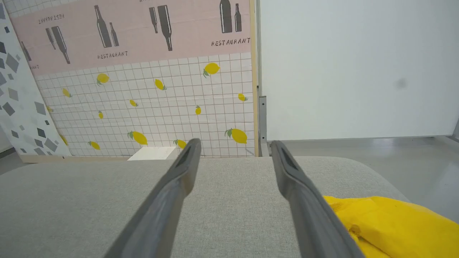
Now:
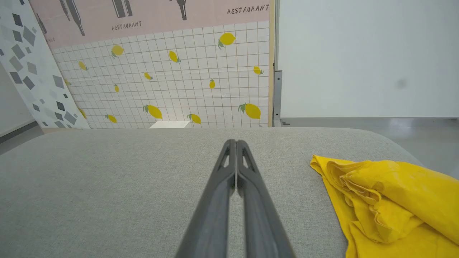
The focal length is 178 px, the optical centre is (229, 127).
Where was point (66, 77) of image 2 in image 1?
[48, 104]
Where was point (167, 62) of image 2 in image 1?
[153, 90]
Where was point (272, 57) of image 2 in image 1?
[255, 84]
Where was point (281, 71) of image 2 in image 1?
[265, 97]
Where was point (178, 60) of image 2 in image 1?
[164, 88]
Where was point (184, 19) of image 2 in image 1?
[170, 50]
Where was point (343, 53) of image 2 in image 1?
[322, 79]
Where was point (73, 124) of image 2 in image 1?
[53, 151]
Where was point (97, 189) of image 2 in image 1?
[68, 236]
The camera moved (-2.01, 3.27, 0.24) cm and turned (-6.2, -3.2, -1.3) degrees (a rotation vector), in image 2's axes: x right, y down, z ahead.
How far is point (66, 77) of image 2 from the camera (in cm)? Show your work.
Same point in image 1: (48, 104)
Lens distortion: too large to triangulate
Depth: about 107.5 cm
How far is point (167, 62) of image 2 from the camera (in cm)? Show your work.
Same point in image 1: (153, 90)
Lens distortion: small
With the camera's turn undone = (153, 90) rotated by (6.2, 3.2, 1.3) degrees = (164, 69)
Parallax in y = 69 - 62 = 7 px, too small to triangulate
Depth: about 90.9 cm
